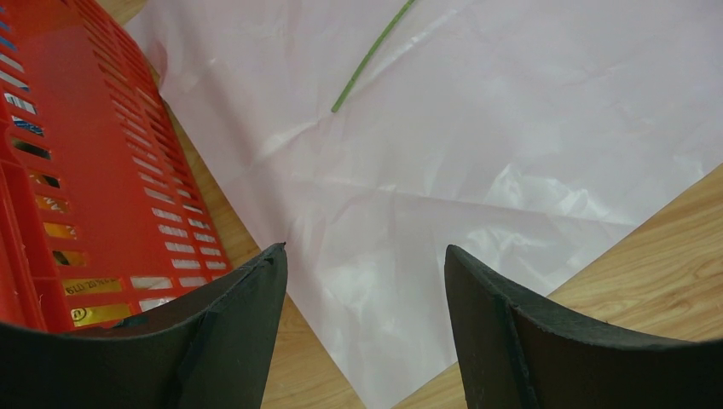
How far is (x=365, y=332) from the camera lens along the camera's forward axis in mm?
337

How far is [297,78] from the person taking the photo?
393 millimetres

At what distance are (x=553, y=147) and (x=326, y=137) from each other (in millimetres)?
218

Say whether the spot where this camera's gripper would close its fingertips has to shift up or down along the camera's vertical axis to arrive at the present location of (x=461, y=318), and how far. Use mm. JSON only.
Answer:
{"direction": "down", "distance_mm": 19}

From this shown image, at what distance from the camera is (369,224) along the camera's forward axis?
0.35m

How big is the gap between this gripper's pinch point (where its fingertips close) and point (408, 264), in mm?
199

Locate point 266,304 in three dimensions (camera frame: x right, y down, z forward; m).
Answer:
(-0.032, 0.031, 0.117)

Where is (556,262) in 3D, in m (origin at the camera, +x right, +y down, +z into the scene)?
(0.164, 0.048, 0.320)

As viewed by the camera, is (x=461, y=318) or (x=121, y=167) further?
(x=121, y=167)

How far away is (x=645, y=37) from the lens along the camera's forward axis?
342 mm

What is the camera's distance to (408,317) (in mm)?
333

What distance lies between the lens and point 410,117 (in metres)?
0.37

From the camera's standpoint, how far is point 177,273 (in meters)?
0.26

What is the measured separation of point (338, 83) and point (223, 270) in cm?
22.0

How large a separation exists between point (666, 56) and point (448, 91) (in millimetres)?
199

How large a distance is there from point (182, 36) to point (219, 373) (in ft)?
1.44

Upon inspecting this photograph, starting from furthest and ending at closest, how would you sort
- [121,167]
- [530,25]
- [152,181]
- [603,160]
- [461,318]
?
[530,25], [603,160], [152,181], [121,167], [461,318]

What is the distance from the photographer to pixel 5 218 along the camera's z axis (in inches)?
5.55

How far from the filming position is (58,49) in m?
0.26

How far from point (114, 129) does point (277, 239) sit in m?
0.16

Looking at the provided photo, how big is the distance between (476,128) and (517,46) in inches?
3.72

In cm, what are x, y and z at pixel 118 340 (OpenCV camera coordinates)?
(-3.5, 1.9, 5.1)

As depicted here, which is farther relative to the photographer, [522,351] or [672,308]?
[672,308]

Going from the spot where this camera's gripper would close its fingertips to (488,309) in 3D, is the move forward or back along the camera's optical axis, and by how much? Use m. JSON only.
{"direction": "back", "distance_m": 0.055}

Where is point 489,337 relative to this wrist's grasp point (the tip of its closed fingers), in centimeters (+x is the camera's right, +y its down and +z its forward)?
(3.3, 1.6, -5.5)

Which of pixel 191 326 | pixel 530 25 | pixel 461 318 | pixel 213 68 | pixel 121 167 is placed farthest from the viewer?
pixel 213 68

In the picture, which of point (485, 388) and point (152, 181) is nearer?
point (485, 388)
